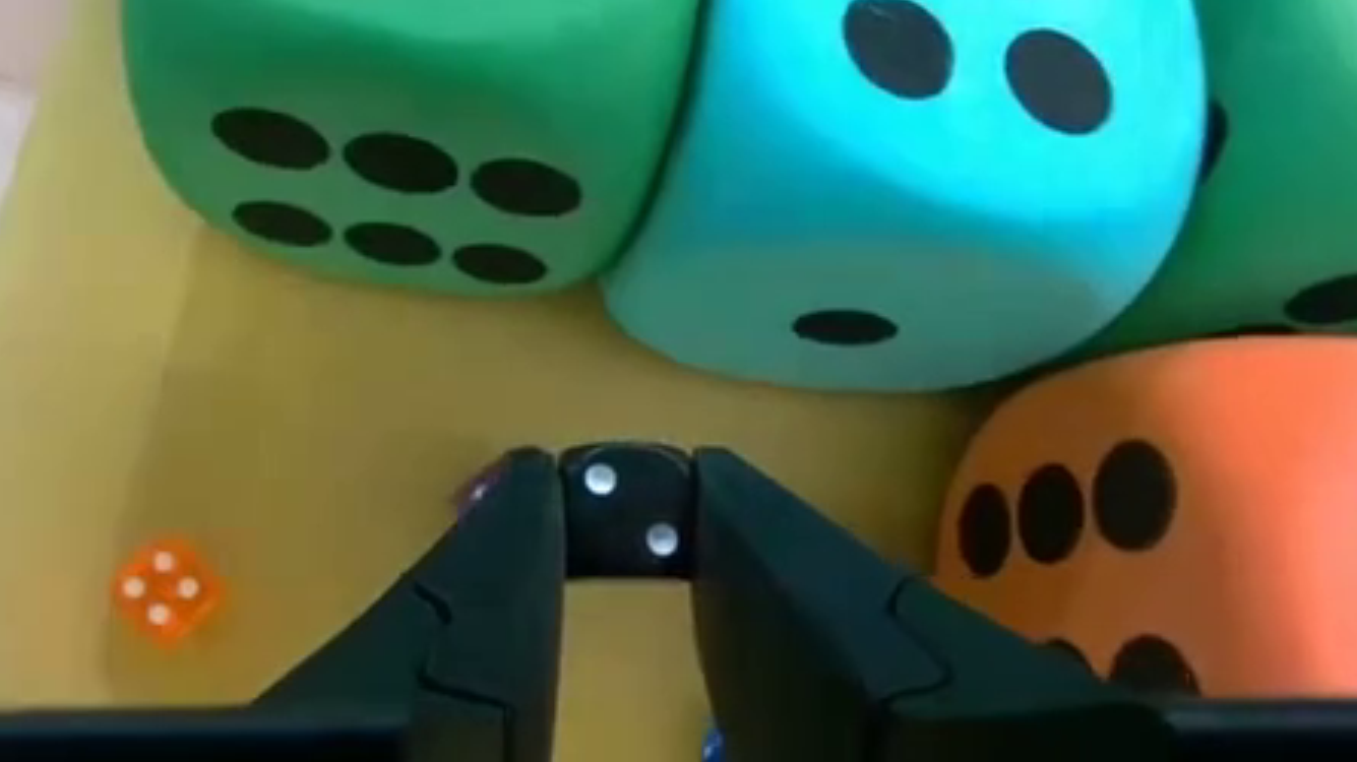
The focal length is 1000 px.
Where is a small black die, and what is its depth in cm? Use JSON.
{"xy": [626, 495], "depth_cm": 10.2}
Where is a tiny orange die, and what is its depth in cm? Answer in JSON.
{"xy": [166, 592], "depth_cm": 16.4}
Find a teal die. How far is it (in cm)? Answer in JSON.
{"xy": [919, 86], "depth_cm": 13.8}
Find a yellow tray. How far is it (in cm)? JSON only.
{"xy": [266, 419], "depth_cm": 18.7}
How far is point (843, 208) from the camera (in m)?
0.140
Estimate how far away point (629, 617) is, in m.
0.189
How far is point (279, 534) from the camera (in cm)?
18.2
